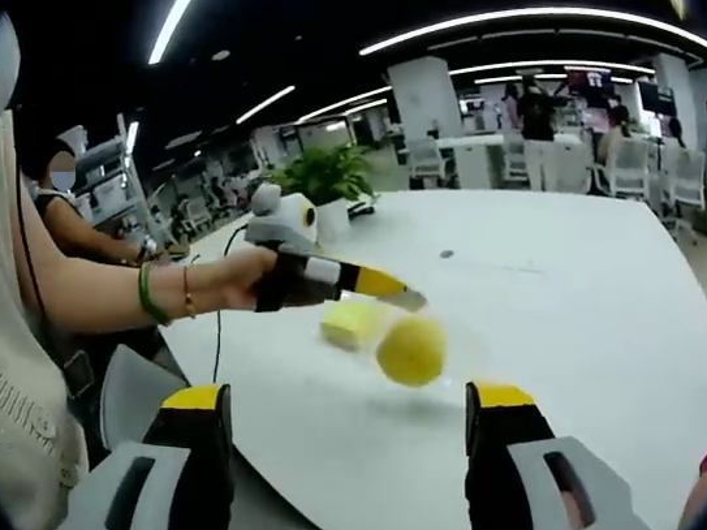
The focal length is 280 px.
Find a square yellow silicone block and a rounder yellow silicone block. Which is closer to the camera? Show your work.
Square yellow silicone block: at (349, 326), depth ~ 44.5 cm
Rounder yellow silicone block: at (413, 348), depth ~ 26.0 cm
Depths: 26.0 < 44.5
Closer to the camera: rounder yellow silicone block
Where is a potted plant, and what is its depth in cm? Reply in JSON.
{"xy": [328, 176], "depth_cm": 85.2}
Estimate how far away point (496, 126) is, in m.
4.256
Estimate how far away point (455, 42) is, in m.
3.689
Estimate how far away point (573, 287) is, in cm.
39.5
